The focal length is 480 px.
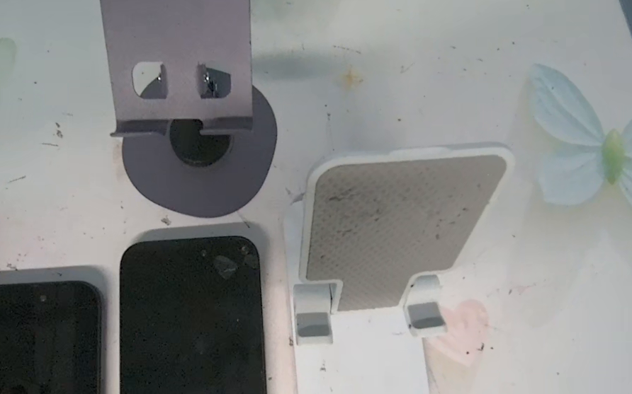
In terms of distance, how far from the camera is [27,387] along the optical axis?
21.4 cm

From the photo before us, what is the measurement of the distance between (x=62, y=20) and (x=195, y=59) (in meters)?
0.136

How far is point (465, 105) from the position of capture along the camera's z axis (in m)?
0.305

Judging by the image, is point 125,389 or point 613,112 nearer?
point 125,389

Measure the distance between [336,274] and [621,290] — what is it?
0.188m

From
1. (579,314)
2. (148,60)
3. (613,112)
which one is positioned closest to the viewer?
(148,60)

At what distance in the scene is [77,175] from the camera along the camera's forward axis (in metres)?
0.257

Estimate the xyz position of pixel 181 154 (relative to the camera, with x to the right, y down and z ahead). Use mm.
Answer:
(-76, -20, 264)

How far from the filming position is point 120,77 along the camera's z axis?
201 mm

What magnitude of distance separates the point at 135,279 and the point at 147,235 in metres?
0.024

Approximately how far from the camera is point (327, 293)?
0.214 meters

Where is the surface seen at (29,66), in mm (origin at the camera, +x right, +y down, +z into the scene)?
(-167, -69, 273)

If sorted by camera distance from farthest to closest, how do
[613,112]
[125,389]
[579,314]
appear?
[613,112]
[579,314]
[125,389]

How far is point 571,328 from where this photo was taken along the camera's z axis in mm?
271

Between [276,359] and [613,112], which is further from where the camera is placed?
[613,112]

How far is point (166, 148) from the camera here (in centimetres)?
26.7

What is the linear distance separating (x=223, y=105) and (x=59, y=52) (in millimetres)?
136

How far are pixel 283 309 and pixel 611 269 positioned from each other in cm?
18.9

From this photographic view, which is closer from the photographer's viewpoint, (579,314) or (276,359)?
(276,359)

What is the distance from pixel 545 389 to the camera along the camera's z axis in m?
0.258

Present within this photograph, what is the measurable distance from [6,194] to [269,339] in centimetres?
16.1

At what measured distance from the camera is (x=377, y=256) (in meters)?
0.186

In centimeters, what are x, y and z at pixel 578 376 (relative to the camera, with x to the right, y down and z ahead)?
(14.0, 9.2, 26.3)
